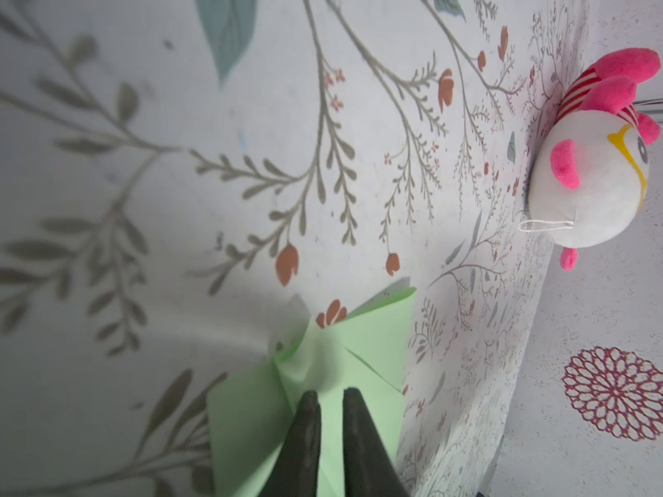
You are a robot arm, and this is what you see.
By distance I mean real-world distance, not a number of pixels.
What's the length of the vector from the point at (x=619, y=174) to the point at (x=282, y=189)?
=> ~11.3 inches
Work out how far the point at (x=346, y=251) is from the camera's viewpoint.
=> ~3.7 inches
Camera distance of the point at (x=282, y=189)?
=> ~2.8 inches
The point at (x=459, y=377) nearer to the lens than the point at (x=606, y=434)? Write 1 for yes and 0 for no.
=> 1
